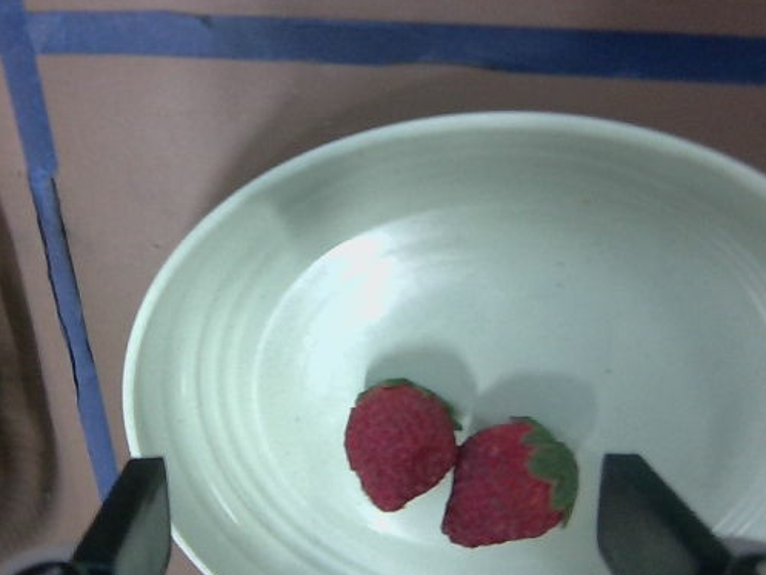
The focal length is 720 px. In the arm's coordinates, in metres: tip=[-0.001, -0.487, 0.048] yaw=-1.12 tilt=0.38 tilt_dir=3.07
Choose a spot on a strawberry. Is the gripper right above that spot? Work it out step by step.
Strawberry: pixel (514, 486)
Going straight down, the gripper lands at: (401, 380)
Error right in the picture: about 0.031 m
Error up in the picture: about -0.019 m
Picture right, in the arm's axes = (cos(yaw), sin(yaw)) = (cos(-1.12), sin(-1.12)) = (0.436, -0.900)
Picture up, in the arm's axes = (-sin(yaw), cos(yaw)) = (0.900, 0.436)
Move = error right * picture right + error up * picture up = 0.031 * (0.436, -0.900) + (-0.019) * (0.900, 0.436) = (-0.004, -0.036) m
Target = tip + move = (-0.001, -0.487) + (-0.004, -0.036) = (-0.005, -0.523) m
Length of the move = sqrt((-0.004)^2 + (-0.036)^2) = 0.036 m
Lined up (within 0.02 m)? 0.036 >= 0.02, so no
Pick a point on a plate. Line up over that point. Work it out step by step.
Plate: pixel (592, 277)
Going straight down, the gripper lands at: (401, 380)
Error right in the picture: about 0.043 m
Error up in the picture: about 0.031 m
Picture right, in the arm's axes = (cos(yaw), sin(yaw)) = (cos(-1.12), sin(-1.12)) = (0.436, -0.900)
Picture up, in the arm's axes = (-sin(yaw), cos(yaw)) = (0.900, 0.436)
Move = error right * picture right + error up * picture up = 0.043 * (0.436, -0.900) + 0.031 * (0.900, 0.436) = (0.047, -0.025) m
Target = tip + move = (-0.001, -0.487) + (0.047, -0.025) = (0.046, -0.512) m
Length of the move = sqrt(0.047^2 + (-0.025)^2) = 0.053 m
Lined up before moving (within 0.02 m)? 0.053 >= 0.02, so no
